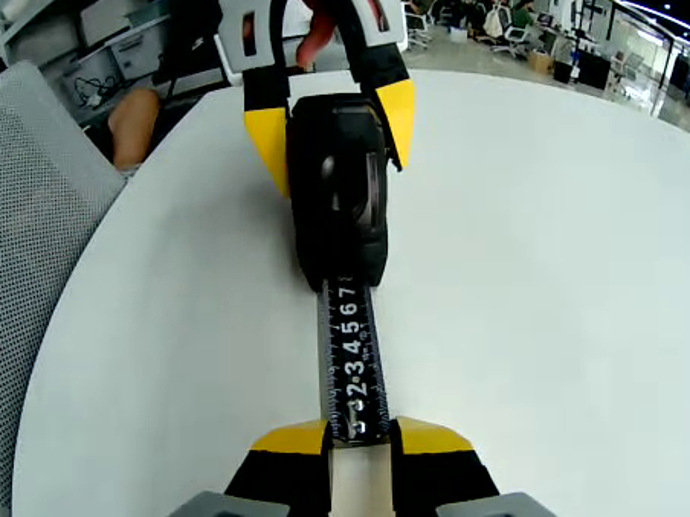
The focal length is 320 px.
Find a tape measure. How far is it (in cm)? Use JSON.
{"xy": [348, 333], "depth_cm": 14.1}
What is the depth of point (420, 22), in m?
3.42
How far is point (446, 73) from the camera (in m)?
0.44
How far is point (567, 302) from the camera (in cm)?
15.9
